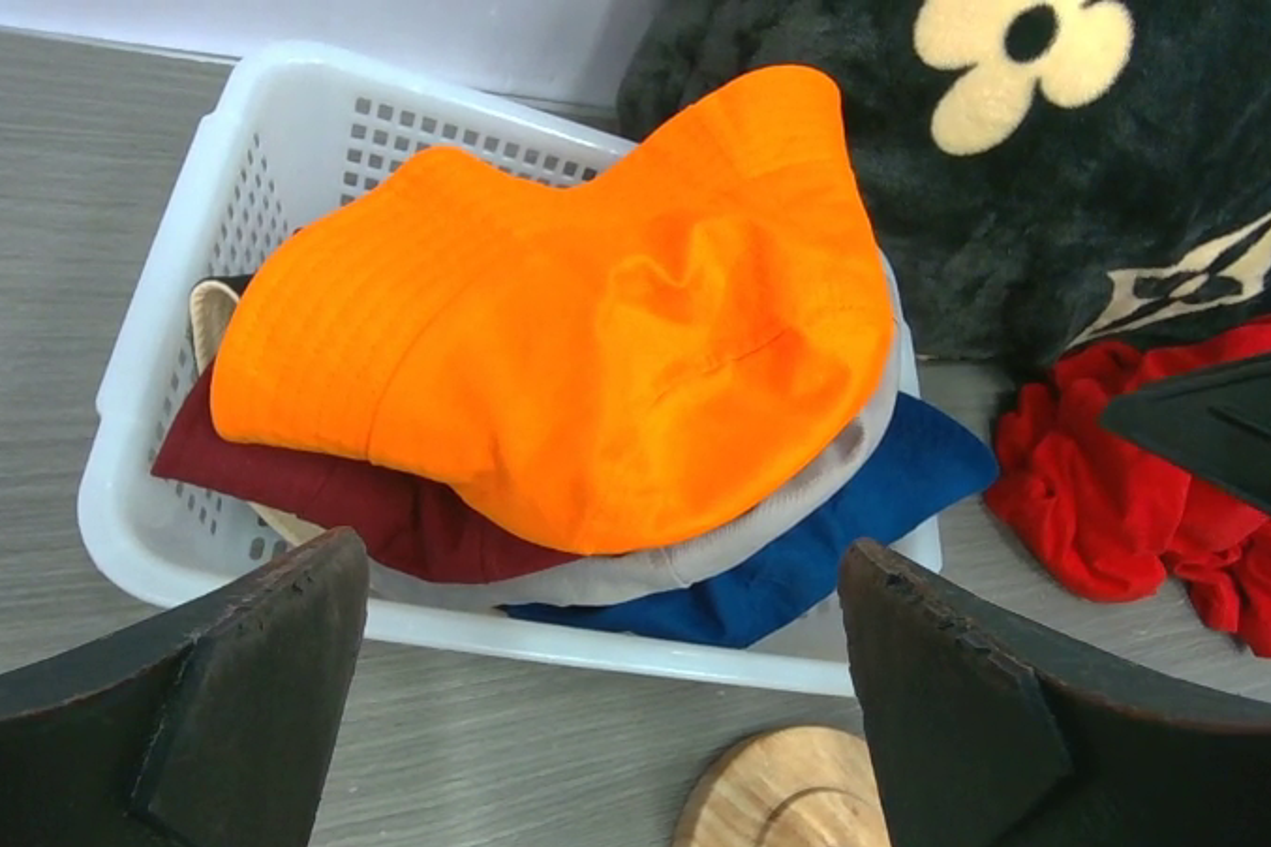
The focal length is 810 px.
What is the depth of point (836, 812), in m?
0.397
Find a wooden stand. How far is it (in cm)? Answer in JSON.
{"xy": [780, 840], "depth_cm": 38.1}
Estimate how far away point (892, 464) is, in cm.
36.3
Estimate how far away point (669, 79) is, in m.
0.474
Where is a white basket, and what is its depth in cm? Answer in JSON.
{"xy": [321, 117], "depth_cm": 38.0}
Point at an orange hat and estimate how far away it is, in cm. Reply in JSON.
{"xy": [592, 348], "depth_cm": 25.9}
